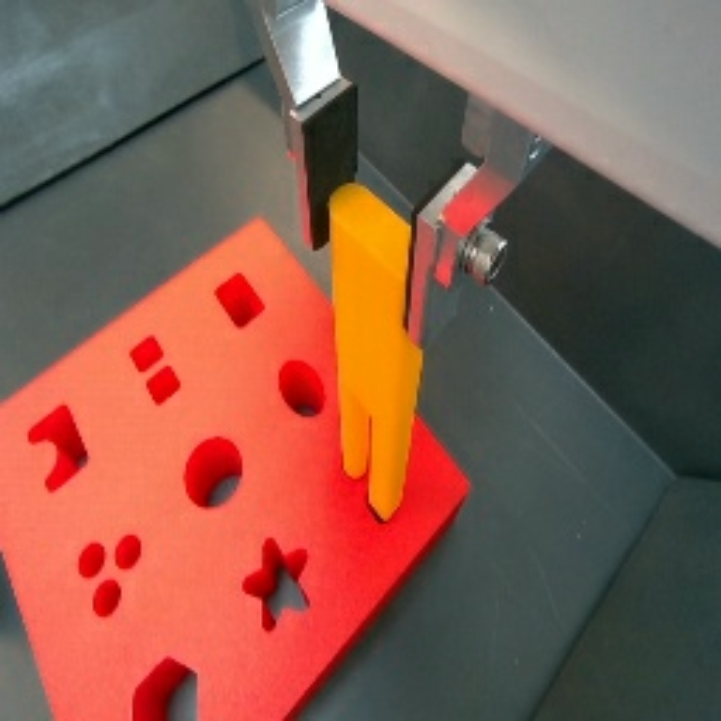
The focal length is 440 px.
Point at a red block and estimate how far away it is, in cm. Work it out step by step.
Pixel: (136, 561)
Endpoints: (76, 353), (319, 677)
Size in the image = √((319 - 76)² + (677 - 353)²) = 405 px
True size ≈ 22.8 cm
Depth = focal length · true size / size in the image = 440 · 22.8 / 405 = 24.8 cm
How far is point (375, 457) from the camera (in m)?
0.217
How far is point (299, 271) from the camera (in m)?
0.336
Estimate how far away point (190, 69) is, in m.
0.499
